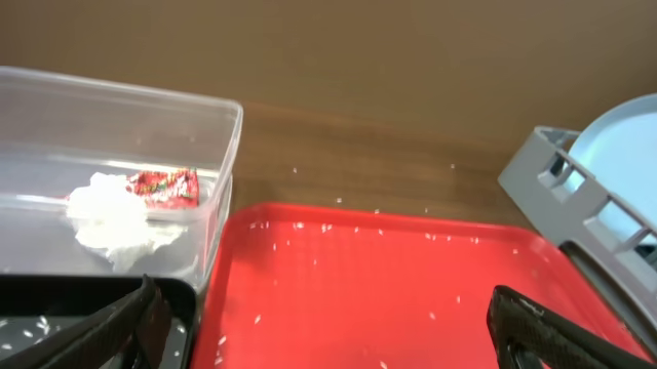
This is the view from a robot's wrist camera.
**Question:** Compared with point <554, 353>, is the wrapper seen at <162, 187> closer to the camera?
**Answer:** no

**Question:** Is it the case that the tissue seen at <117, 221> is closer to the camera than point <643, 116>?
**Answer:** yes

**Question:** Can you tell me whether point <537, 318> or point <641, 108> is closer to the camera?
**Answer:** point <537, 318>

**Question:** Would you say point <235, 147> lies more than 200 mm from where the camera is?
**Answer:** yes

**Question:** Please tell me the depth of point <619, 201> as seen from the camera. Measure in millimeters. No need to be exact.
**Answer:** 369 mm

